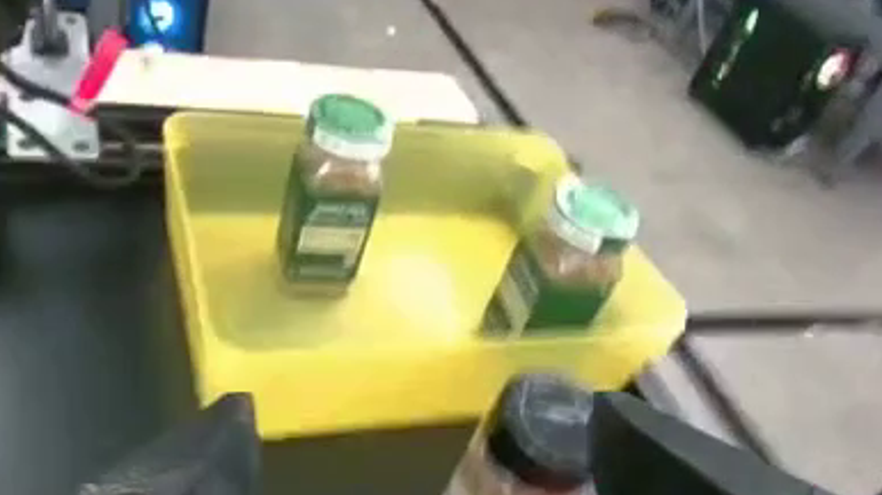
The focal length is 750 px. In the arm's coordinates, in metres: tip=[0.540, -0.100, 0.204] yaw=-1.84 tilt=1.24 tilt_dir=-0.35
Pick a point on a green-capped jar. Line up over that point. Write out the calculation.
Green-capped jar: at (335, 182)
Spot straight below the gripper: below the image
Error right in the image ≈ -0.003 m
Error up in the image ≈ 0.254 m
Image right, in the arm's axes = (cos(yaw), sin(yaw)) = (cos(-1.84), sin(-1.84)) = (-0.266, -0.964)
Image up, in the arm's axes = (-sin(yaw), cos(yaw)) = (0.964, -0.266)
Move = error right × image right + error up × image up = -0.003 × (-0.266, -0.964) + 0.254 × (0.964, -0.266) = (0.246, -0.065) m
Target = tip + move = (0.540, -0.100) + (0.246, -0.065) = (0.786, -0.165) m
Distance to move = √(0.246² + (-0.065)²) = 0.254 m
Lined up before moving (within 0.02 m)? 0.254 ≥ 0.02, so no
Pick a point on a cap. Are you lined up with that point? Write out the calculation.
Cap: at (539, 448)
Spot straight below the gripper: below the image
Error right in the image ≈ 0.071 m
Error up in the image ≈ 0.089 m
Image right, in the arm's axes = (cos(yaw), sin(yaw)) = (cos(-1.84), sin(-1.84)) = (-0.266, -0.964)
Image up, in the arm's axes = (-sin(yaw), cos(yaw)) = (0.964, -0.266)
Move = error right × image right + error up × image up = 0.071 × (-0.266, -0.964) + 0.089 × (0.964, -0.266) = (0.067, -0.092) m
Target = tip + move = (0.540, -0.100) + (0.067, -0.092) = (0.607, -0.192) m
Distance to move = √(0.067² + (-0.092)²) = 0.114 m
Lined up (within 0.02 m)? 0.114 ≥ 0.02, so no
